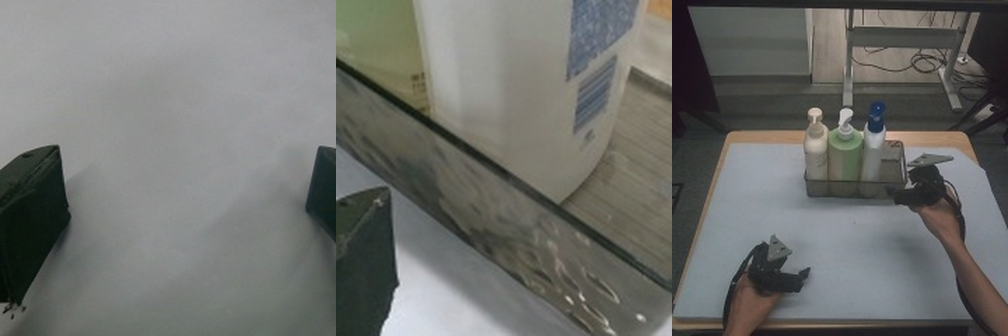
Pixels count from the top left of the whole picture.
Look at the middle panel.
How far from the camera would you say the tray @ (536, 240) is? The tray @ (536, 240) sits about 6.5 inches away.
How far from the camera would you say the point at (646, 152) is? The point at (646, 152) sits about 9.8 inches away.
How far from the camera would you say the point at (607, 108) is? The point at (607, 108) sits about 8.2 inches away.
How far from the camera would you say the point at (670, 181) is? The point at (670, 181) sits about 9.4 inches away.
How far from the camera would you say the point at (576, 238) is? The point at (576, 238) sits about 5.6 inches away.
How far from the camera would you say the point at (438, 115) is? The point at (438, 115) sits about 6.6 inches away.
